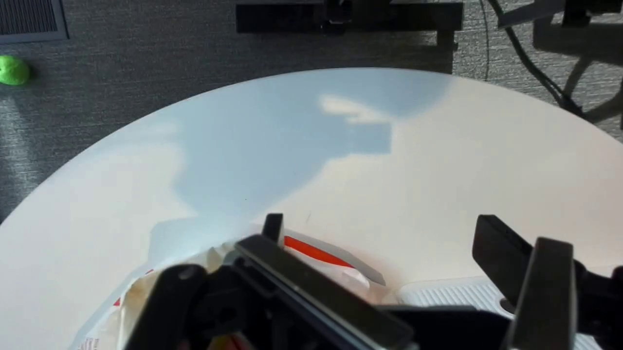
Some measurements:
Checking: how far is the floor at (137, 63) from my camera right now?
Answer: ~109.8 cm
i need the depth for the point at (69, 30)
Answer: ~107.0 cm
How far is the floor at (137, 63) located from the point at (556, 126)?
Answer: ~112.0 cm
Depth estimate for the point at (340, 112), please.
Answer: ~34.4 cm
